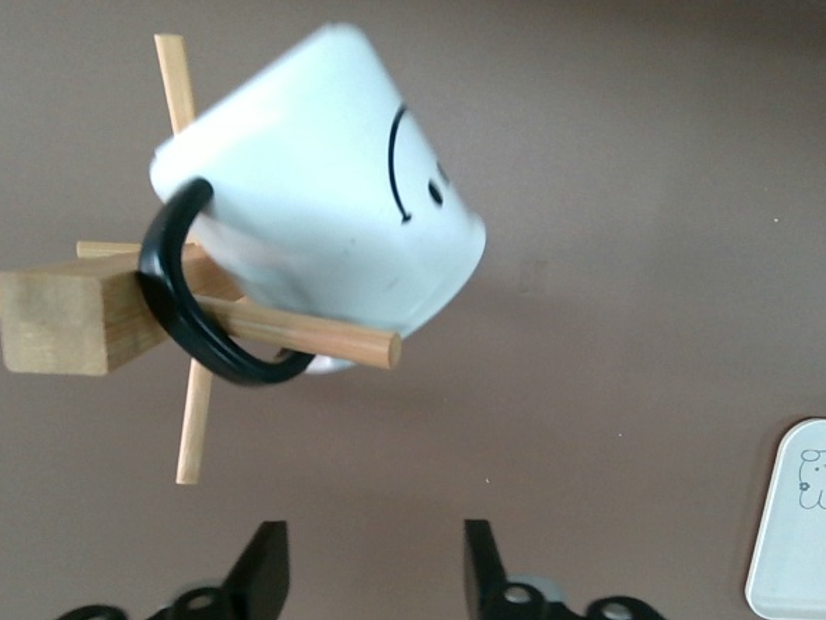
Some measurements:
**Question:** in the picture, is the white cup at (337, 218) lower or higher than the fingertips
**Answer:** Higher

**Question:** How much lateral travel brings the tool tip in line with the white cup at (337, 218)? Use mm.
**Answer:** Left by 11 mm

